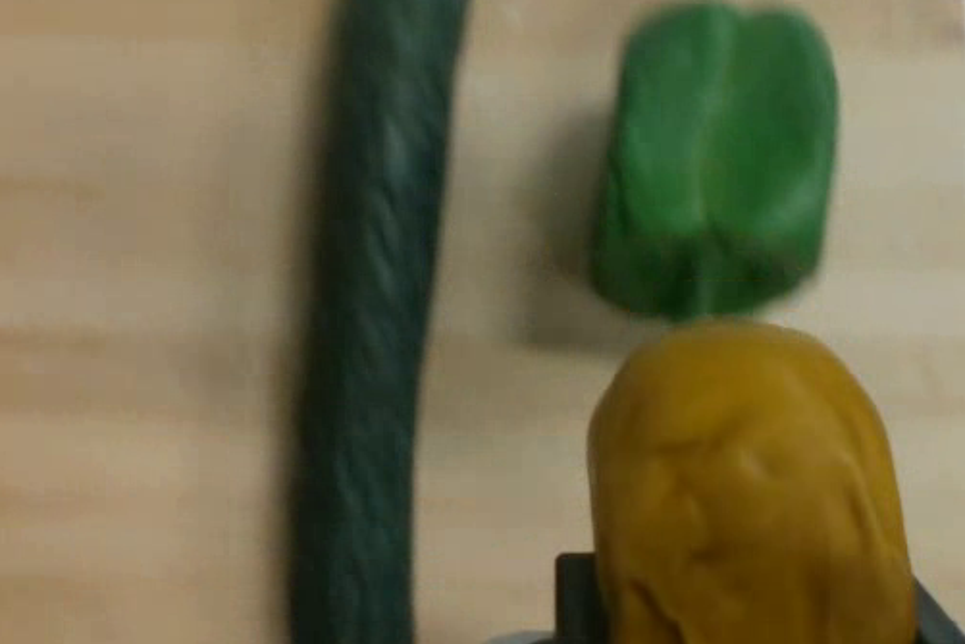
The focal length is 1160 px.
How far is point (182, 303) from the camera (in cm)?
35.0
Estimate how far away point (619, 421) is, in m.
0.149
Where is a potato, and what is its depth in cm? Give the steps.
Pixel: (756, 550)
Edge pixels: (599, 577), (906, 547)
Span in the image = sqrt((906 - 599)^2 + (577 - 547)^2) = 308 px
Real span ≈ 3.7 cm
Distance from the camera = focal length * real span / span in the image = 1160 * 3.7 / 308 = 13.9 cm
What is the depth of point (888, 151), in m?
0.365
